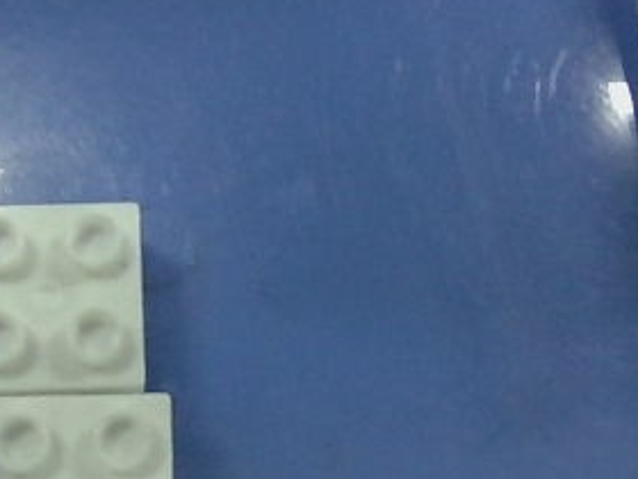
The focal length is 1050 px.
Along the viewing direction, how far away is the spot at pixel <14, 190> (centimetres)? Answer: The depth is 19.6 cm.
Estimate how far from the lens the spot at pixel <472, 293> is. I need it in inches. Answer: 8.1 in, roughly.
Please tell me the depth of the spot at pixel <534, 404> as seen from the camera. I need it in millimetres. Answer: About 201 mm.
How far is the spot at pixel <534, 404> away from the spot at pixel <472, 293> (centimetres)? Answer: It's about 2.3 cm.
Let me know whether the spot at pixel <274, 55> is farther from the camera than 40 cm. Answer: no
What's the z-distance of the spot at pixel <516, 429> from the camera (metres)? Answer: Around 0.199 m.
